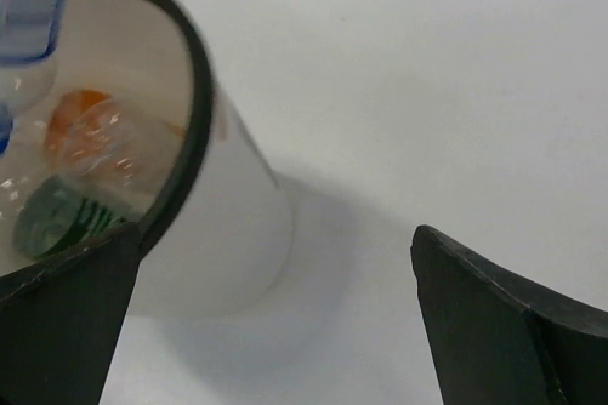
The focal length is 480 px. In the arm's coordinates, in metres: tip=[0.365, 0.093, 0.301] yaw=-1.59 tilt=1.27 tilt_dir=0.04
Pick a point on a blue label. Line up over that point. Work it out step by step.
Blue label: pixel (18, 5)
Going straight down, the gripper lands at: (357, 322)
Gap right in the picture ≈ -0.098 m
Gap up in the picture ≈ 0.091 m
Picture right, in the arm's axes = (cos(yaw), sin(yaw)) = (cos(-1.59), sin(-1.59)) = (-0.019, -1.000)
Picture up, in the arm's axes = (-sin(yaw), cos(yaw)) = (1.000, -0.019)
Move = gap right × picture right + gap up × picture up = -0.098 × (-0.019, -1.000) + 0.091 × (1.000, -0.019) = (0.093, 0.096) m
New position = tip + move = (0.365, 0.093) + (0.093, 0.096) = (0.458, 0.189) m
Distance to move = √(0.093² + 0.096²) = 0.134 m
Lined up before moving (within 0.02 m)? 0.134 ≥ 0.02, so no
